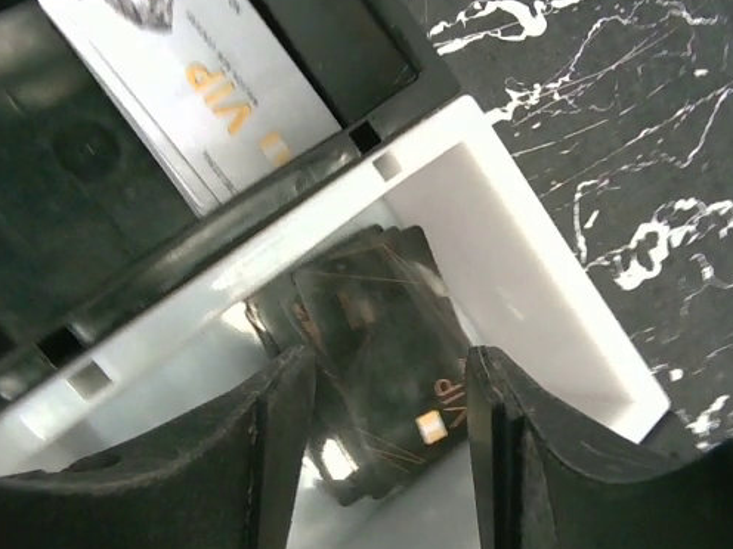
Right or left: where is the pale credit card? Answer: left
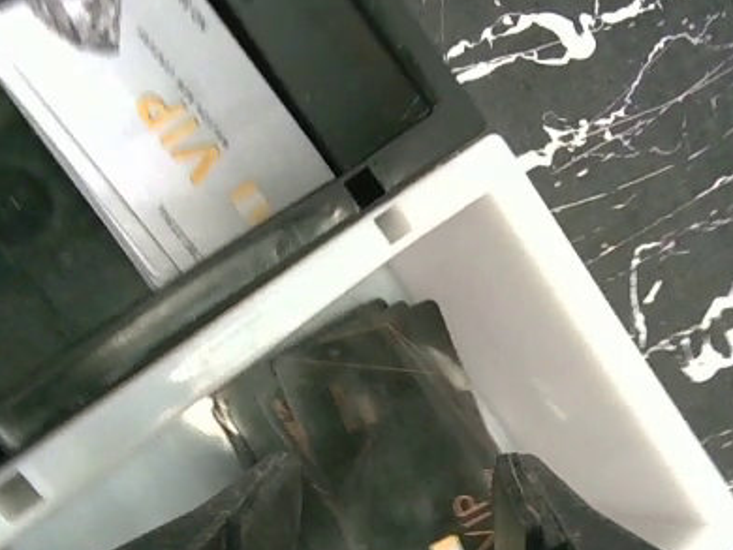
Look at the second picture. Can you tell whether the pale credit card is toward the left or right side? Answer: left
